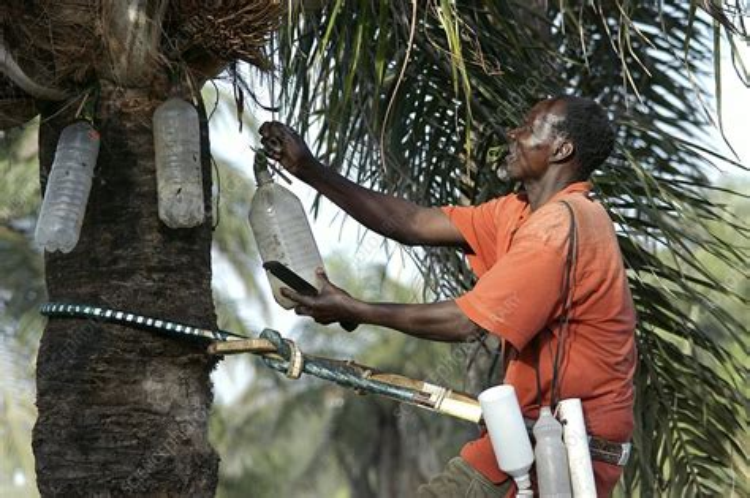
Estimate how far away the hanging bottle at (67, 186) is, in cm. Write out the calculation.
Edge pixels: (85, 120), (52, 252)
Actual size: about 33.1 cm
Apparent size = sqrt((85 - 52)^2 + (252 - 120)^2) = 136 px
Focal length: about 3020 px
Distance = focal length * actual size / apparent size = 3020 * 33.1 / 136 = 735.0 cm
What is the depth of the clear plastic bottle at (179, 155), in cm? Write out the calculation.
Edge pixels: (174, 97), (182, 228)
Actual size: about 32.5 cm
Apparent size = sqrt((182 - 174)^2 + (228 - 97)^2) = 131 px
Distance = focal length * actual size / apparent size = 3020 * 32.5 / 131 = 749.2 cm
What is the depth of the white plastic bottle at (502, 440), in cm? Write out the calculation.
Edge pixels: (493, 386), (528, 497)
Actual size: about 25.2 cm
Apparent size = sqrt((528 - 493)^2 + (497 - 386)^2) = 116 px
Distance = focal length * actual size / apparent size = 3020 * 25.2 / 116 = 656.1 cm
